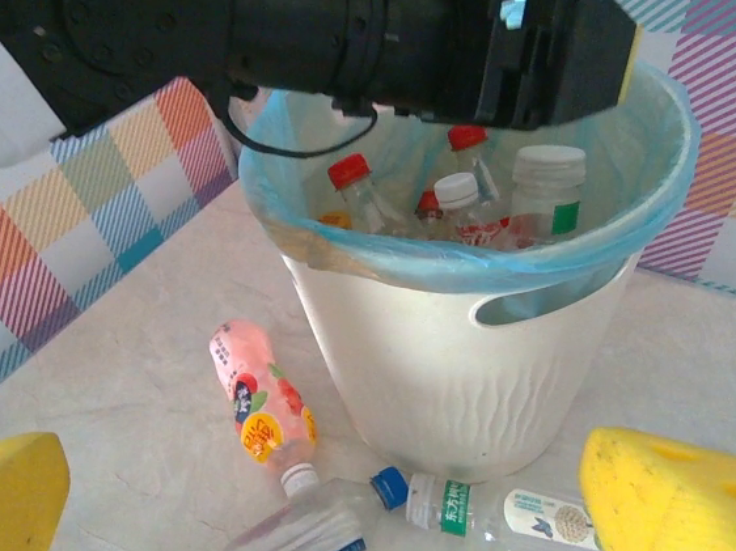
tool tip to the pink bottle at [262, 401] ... 395 millimetres.
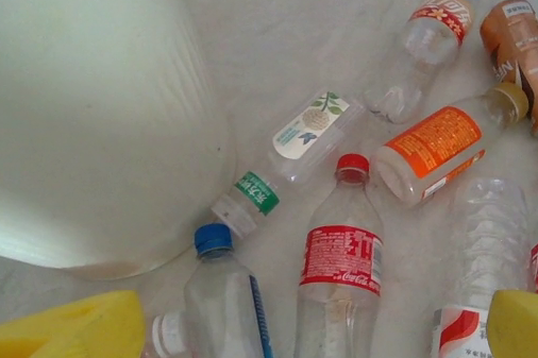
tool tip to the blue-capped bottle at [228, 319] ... 239 millimetres.
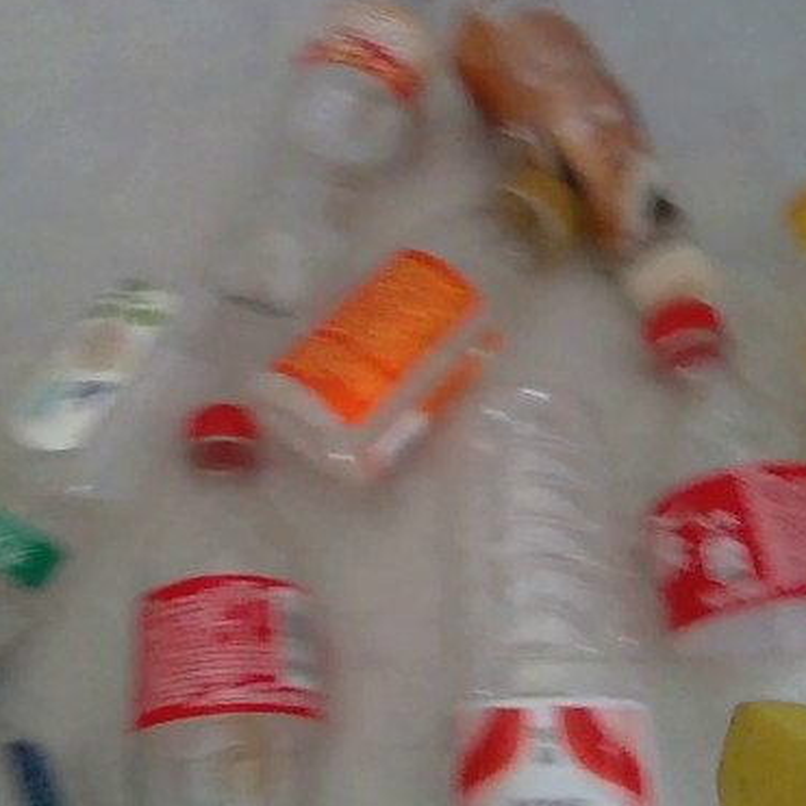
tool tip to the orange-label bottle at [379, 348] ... 222 millimetres.
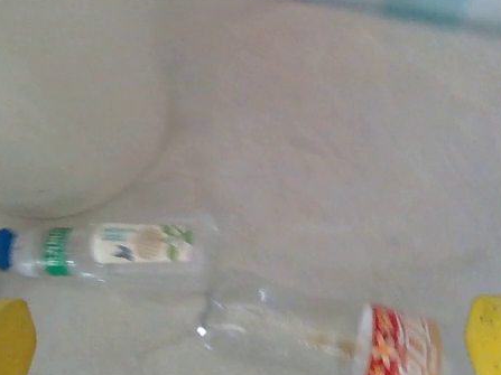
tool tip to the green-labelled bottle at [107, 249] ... 261 millimetres.
